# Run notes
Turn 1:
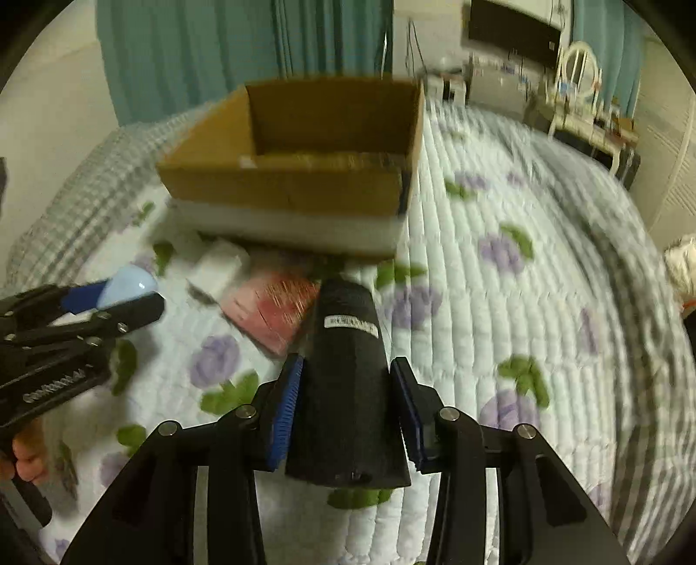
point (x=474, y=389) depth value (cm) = 15.4
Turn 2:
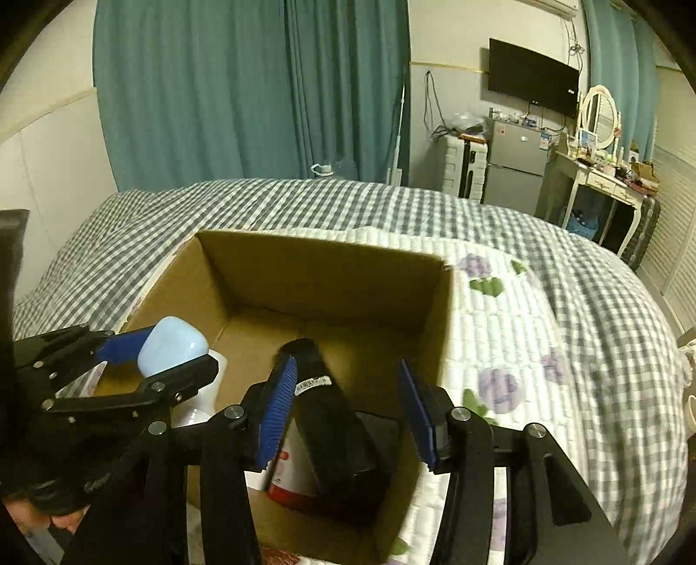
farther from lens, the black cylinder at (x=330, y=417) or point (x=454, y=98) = point (x=454, y=98)
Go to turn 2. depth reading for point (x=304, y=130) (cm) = 187.3
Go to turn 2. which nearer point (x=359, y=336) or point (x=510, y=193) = point (x=359, y=336)
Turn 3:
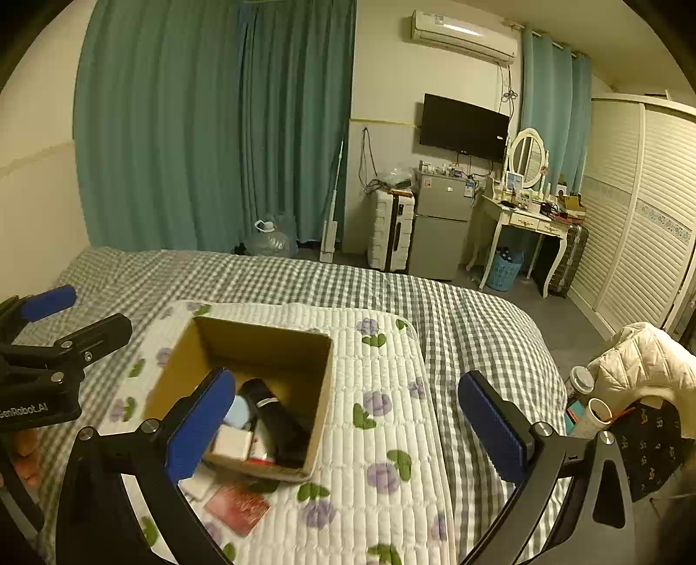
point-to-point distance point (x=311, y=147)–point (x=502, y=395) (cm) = 219.1
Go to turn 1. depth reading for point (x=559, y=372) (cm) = 14.2
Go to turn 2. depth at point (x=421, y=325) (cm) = 22.8
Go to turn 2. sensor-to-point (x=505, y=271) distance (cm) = 30.3
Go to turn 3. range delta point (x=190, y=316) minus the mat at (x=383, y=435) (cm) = 15.8
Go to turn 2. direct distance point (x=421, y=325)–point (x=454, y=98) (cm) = 196.5
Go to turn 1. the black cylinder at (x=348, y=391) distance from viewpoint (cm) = 9.3
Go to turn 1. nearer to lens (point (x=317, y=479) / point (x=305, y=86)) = point (x=317, y=479)
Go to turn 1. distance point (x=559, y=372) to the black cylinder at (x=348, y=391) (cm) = 16.1
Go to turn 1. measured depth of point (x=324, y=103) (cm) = 26.8
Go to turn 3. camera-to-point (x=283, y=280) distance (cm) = 60.7
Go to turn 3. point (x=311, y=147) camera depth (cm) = 197.9
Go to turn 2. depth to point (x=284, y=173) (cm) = 187.8
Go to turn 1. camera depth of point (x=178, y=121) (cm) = 44.0
